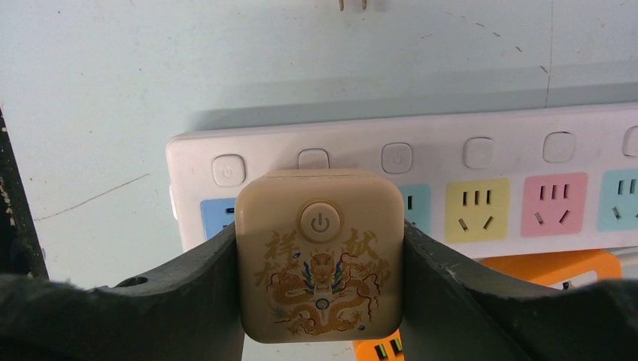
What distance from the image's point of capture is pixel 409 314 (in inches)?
4.22

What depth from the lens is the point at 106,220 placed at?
0.19 m

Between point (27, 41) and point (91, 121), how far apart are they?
4.8 cm

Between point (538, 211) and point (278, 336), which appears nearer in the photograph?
point (278, 336)

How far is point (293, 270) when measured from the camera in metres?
0.10

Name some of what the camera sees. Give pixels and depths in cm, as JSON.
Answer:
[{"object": "plug", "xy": [320, 256], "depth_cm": 10.5}, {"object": "white power strip", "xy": [481, 150], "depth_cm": 15.9}]

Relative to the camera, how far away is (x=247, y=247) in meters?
0.10

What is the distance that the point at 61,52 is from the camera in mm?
170

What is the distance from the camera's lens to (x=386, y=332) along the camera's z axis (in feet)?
0.36

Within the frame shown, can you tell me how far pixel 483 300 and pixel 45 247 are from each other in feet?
0.79

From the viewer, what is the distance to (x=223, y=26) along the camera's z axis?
0.17 meters

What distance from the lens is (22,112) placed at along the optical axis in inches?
6.93

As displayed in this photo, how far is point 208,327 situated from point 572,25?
22.7cm

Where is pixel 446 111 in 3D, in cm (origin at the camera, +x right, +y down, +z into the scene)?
(7.1, -4.0, 18.3)

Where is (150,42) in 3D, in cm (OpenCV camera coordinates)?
(-9.0, -7.4, 17.0)

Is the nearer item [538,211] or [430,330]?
[430,330]

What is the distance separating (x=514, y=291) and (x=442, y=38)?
6.03 inches

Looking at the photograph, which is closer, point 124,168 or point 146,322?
point 146,322
